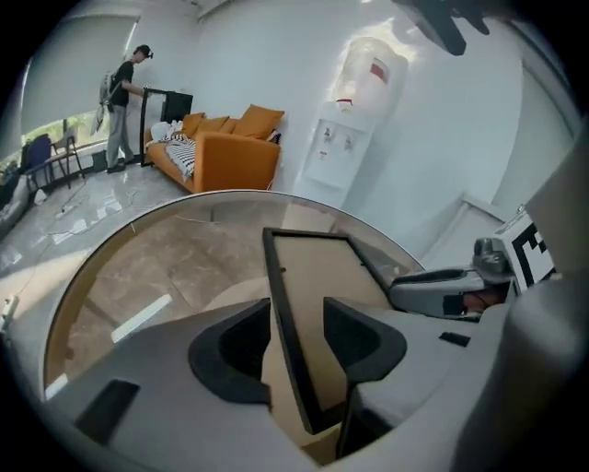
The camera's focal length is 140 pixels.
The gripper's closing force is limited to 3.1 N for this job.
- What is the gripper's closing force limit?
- The closing force limit is 3.1 N.
- I want to know how far point <409, 141> is from the camera. (in cm) Return JSON.
- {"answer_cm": 66.9}
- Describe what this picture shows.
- A gripper holds a black rectangular frame at a round glass table, with a sofa, a water dispenser and a standing person in the room behind.
- Point <332, 215> to the orange sofa near <226, 147>, how far, in cm? Return JSON.
- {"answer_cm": 74.1}
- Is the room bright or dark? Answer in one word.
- Bright
- Depth-wise, which is further back, point <332, 215> or the orange sofa near <226, 147>? Return JSON.
- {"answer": "orange sofa near <226, 147>"}
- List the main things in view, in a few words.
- Gripper, black frame, round table, sofa, cushions, water dispenser, person, chair
